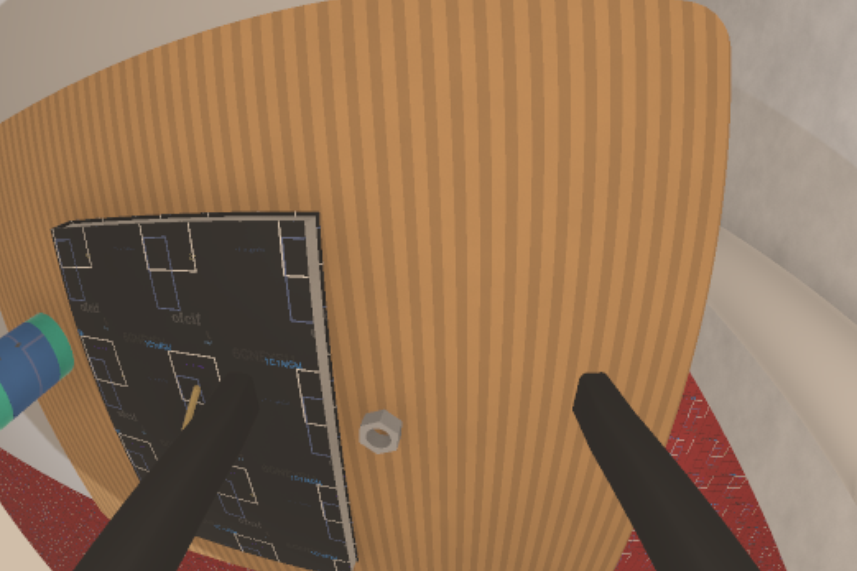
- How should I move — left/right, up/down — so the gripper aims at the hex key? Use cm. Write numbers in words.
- left by twelve centimetres and down by six centimetres
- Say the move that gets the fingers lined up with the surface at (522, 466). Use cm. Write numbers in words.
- right by six centimetres and down by nine centimetres
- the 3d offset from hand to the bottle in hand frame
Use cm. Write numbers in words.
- left by twenty-six centimetres, down by four centimetres and forward by five centimetres
